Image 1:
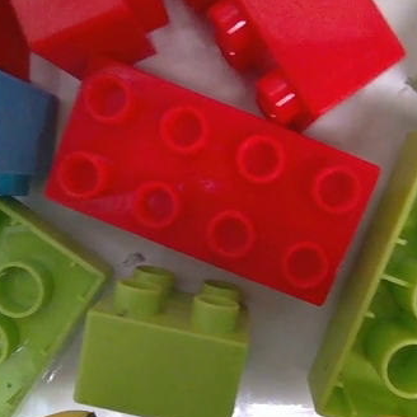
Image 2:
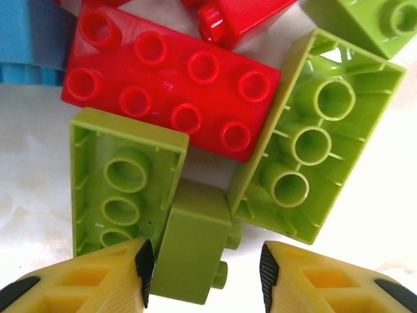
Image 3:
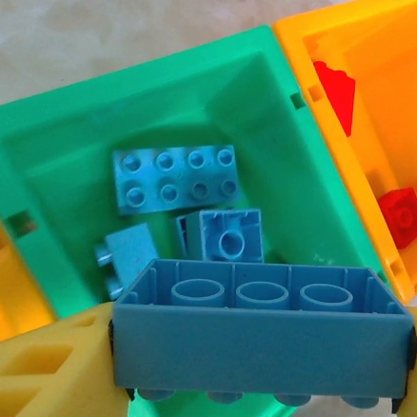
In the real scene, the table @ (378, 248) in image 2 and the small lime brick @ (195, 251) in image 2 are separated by 4 inches, point to point.
